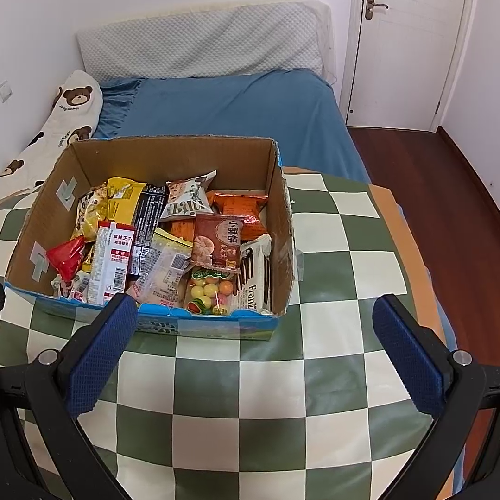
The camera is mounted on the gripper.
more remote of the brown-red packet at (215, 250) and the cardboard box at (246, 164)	cardboard box
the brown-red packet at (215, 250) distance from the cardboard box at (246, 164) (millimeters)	152
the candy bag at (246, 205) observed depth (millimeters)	390
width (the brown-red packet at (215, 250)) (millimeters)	55
